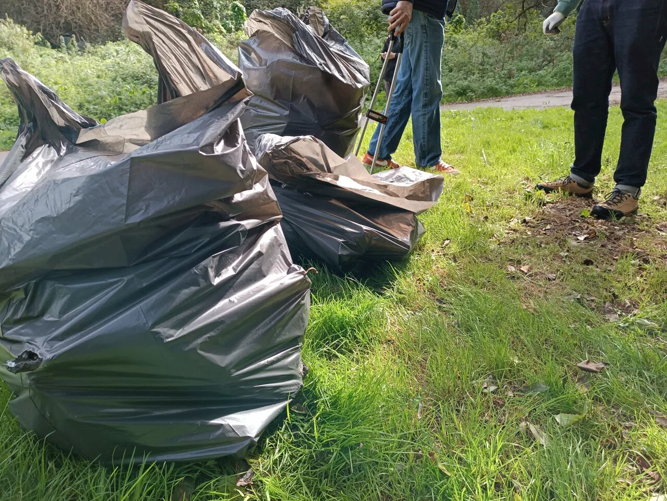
1. Depth estimate for the brown hiking boot @ (566, 187), please.
1) 1.42 m 2) 3.11 m 3) 2.10 m
2
2. Which of these two is further from the camera: the black garbage bag @ (345, 204), the litter picker tool @ (378, 85)?
1) the black garbage bag 2) the litter picker tool
2
3. Okay, the spot at (272, 109) versus the spot at (137, 329): which one's closer to the camera?
1) the spot at (137, 329) 2) the spot at (272, 109)
1
4. Find the distance between the spot at (194, 284) and the camera.
1) 1.64 m 2) 2.60 m 3) 6.54 m 4) 4.12 m
1
